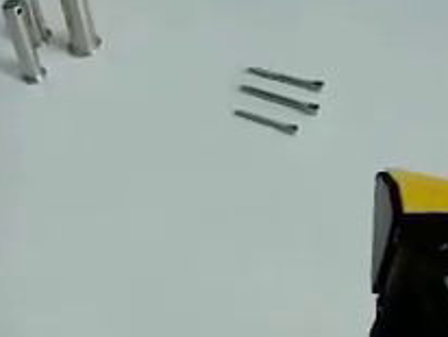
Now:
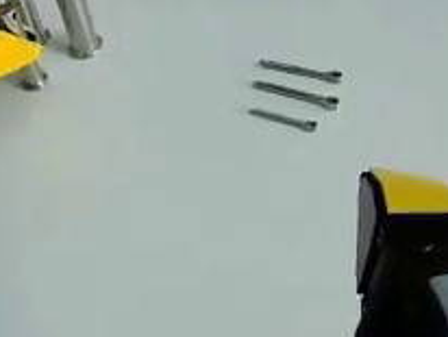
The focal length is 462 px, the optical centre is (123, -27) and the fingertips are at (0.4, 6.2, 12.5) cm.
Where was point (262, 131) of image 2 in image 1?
[247, 133]
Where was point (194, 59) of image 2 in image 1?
[187, 63]
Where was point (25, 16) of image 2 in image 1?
[29, 13]
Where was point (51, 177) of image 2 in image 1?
[44, 166]
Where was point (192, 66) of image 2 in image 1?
[184, 69]
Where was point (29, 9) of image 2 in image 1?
[33, 7]
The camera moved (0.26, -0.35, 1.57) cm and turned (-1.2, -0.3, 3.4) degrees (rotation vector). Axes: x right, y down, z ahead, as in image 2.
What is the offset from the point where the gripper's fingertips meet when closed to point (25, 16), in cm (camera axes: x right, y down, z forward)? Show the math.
In image 1: (29, 13)
Lens distortion: small
Corrected for the turn = (29, 13) rotated by (1.2, 0.3, -3.4) degrees = (34, 9)
Disparity in x = 34 − 25 = 9 px, too small to triangulate
Estimated depth ≈ 33.0 cm
Right of the camera = (x − centre x) × depth / focal length = (25 − 123) × 33.0 / 462 = -7.0 cm
Down from the camera = (y − centre y) × depth / focal length = (16 − (-27)) × 33.0 / 462 = 3.1 cm
From the fingertips = (right, down, depth) − fingertips = (-7.0, 3.1, 33.0) − (0.4, 6.2, 12.5) = (-7.4, -3.1, 20.5) cm
Is that point where the fingertips would close? no
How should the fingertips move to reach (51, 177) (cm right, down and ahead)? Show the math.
In image 1: (44, 166)
Lens distortion: too large to triangulate
Estimated depth ≈ 23.0 cm
Right of the camera ≈ -3.9 cm
Down from the camera ≈ 11.0 cm
From the fingertips = (right, down, depth) − fingertips = (-3.9, 11.0, 23.0) − (0.4, 6.2, 12.5) = (-4.3, 4.8, 10.5) cm
Is that point where the fingertips would close? no
